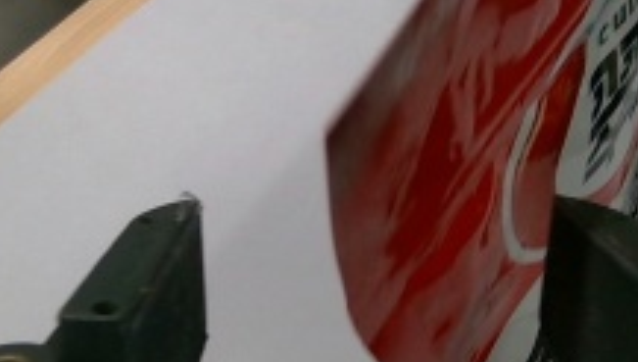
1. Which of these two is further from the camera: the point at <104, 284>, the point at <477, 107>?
point at <477, 107>
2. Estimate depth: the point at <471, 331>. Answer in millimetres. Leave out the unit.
123
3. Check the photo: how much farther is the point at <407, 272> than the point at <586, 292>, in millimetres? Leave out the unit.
20
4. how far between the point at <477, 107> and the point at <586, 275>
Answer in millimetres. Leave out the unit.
32
